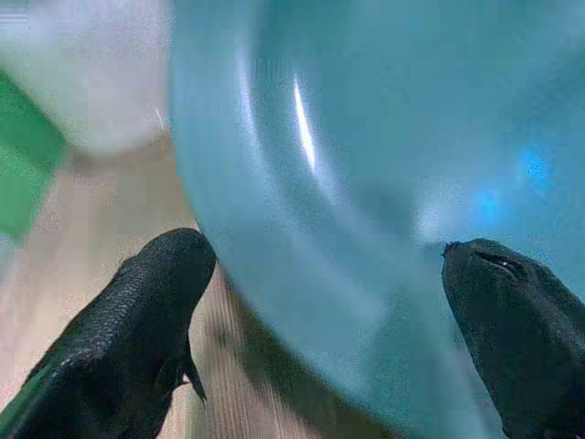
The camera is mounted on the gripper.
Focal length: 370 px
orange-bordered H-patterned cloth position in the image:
no orange-bordered H-patterned cloth visible
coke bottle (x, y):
not visible
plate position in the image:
(366, 136)
